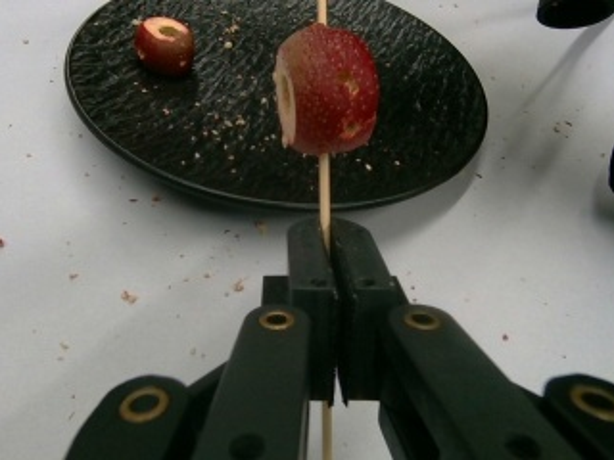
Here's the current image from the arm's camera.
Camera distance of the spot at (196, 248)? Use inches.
6.3 inches

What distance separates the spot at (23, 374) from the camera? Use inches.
4.8 inches

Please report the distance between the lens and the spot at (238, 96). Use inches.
8.2 inches

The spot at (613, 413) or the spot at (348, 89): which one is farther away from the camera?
The spot at (348, 89)

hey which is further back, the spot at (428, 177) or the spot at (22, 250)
The spot at (428, 177)

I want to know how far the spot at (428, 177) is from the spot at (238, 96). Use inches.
4.0 inches

